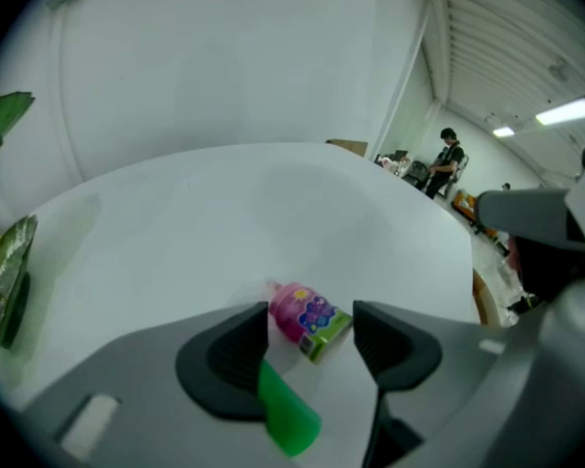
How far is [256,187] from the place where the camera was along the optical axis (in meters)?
0.24

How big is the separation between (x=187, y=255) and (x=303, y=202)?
167 millimetres

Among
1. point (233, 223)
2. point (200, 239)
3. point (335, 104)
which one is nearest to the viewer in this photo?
point (200, 239)

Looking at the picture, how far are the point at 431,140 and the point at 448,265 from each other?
5.40 metres

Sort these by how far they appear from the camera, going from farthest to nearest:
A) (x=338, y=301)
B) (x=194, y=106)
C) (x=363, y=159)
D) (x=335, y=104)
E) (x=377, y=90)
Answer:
(x=377, y=90) > (x=335, y=104) > (x=363, y=159) > (x=194, y=106) > (x=338, y=301)

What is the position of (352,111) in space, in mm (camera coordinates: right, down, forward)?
(362, -767, 768)

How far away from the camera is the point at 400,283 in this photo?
0.15 m

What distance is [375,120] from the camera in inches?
39.54

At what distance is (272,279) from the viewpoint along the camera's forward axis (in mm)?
141

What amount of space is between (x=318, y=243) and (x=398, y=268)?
10.8 cm

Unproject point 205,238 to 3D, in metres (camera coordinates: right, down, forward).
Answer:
(-0.094, 0.006, 0.159)

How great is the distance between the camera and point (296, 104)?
1.748 feet

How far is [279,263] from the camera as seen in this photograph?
15.3cm

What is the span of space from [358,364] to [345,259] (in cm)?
10.5

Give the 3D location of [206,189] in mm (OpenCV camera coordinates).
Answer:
(-131, -65, 219)

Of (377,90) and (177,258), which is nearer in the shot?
(177,258)

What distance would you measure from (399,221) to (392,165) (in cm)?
288.4

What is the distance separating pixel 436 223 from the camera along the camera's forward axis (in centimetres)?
27.4

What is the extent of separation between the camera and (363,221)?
226 millimetres

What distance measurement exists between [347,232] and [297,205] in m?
0.08

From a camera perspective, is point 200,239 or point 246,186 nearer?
point 200,239

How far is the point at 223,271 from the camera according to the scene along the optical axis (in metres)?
0.14

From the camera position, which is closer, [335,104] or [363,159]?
[363,159]
